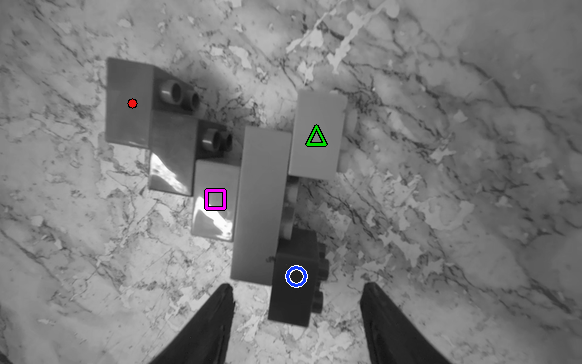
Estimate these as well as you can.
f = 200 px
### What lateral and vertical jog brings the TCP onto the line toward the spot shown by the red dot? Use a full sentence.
Relative to where the gripper currently aims, the spot shown by the red dot lies 0.067 m to the left and 0.077 m up.

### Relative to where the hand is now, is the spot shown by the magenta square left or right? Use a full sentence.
In the photo, the spot shown by the magenta square is found to the left of the gripper.

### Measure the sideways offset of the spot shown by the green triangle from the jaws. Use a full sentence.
The horizontal offset in the image from the tool tip to the spot shown by the green triangle is 0.009 m to the right.

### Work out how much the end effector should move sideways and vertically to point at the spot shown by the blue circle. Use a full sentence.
Aligning the claw with the spot shown by the blue circle in the gripper's frame takes 0.001 m to the right and 0.011 m up.

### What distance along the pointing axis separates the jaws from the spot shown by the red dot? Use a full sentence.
The axial distance from the jaws to the spot shown by the red dot is 0.026 m.

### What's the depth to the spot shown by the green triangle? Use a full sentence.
The spot shown by the green triangle sits 0.083 m from the camera.

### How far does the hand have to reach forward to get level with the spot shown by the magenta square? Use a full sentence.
The along-axis distance from the fingertips to the spot shown by the magenta square works out to 0.013 m.

